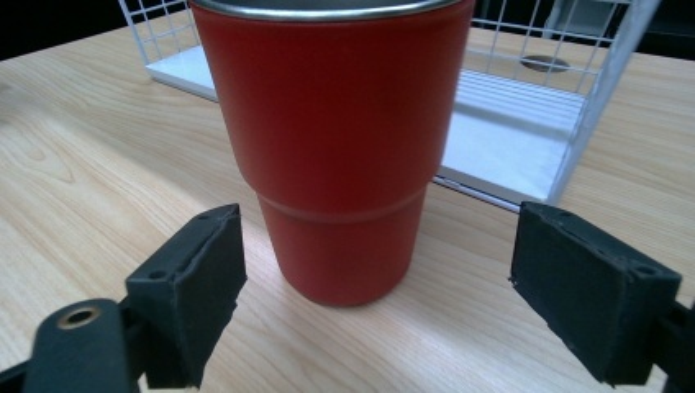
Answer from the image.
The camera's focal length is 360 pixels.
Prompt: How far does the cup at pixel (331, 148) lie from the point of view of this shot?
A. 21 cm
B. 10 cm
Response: B

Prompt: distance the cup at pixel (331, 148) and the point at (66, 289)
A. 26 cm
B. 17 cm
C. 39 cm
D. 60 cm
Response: B

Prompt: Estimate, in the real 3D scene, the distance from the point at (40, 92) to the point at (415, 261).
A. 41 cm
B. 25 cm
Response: A

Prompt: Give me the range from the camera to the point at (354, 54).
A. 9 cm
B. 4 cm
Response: A

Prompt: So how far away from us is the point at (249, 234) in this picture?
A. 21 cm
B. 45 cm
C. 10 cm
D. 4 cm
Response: A

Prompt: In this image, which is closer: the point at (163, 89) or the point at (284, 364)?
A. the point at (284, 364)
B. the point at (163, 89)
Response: A

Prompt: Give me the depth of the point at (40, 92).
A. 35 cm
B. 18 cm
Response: A

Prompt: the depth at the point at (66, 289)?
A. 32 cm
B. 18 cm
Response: B

